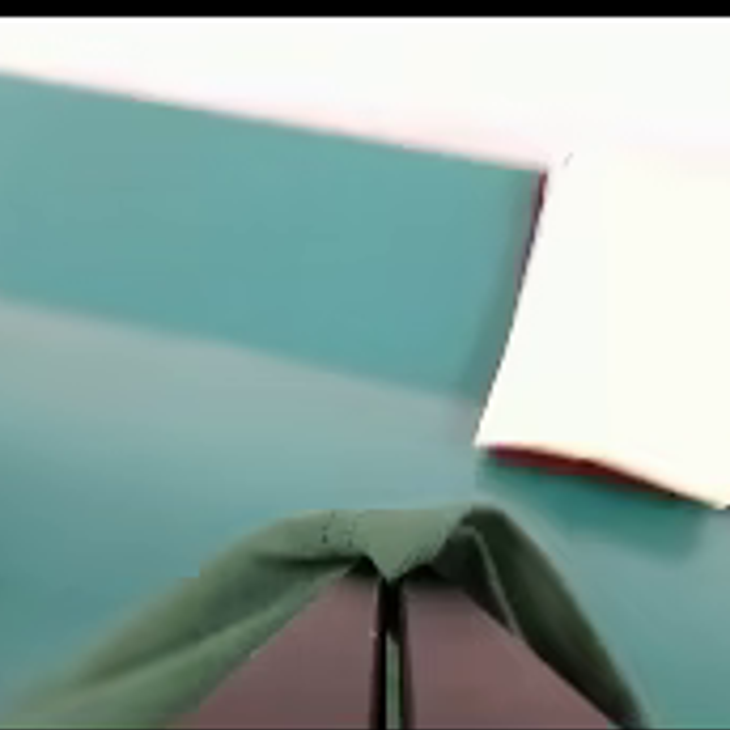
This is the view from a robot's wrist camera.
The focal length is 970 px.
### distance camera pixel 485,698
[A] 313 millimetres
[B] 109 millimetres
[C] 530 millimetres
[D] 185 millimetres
[B]

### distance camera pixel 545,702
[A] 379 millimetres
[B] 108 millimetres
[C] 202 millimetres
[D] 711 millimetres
[B]

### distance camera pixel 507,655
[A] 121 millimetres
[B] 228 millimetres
[A]

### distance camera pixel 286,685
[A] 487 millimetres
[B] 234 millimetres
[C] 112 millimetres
[C]

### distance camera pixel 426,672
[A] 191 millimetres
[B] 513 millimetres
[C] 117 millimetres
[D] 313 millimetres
[C]

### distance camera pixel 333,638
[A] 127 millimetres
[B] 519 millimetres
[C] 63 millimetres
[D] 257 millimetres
[A]

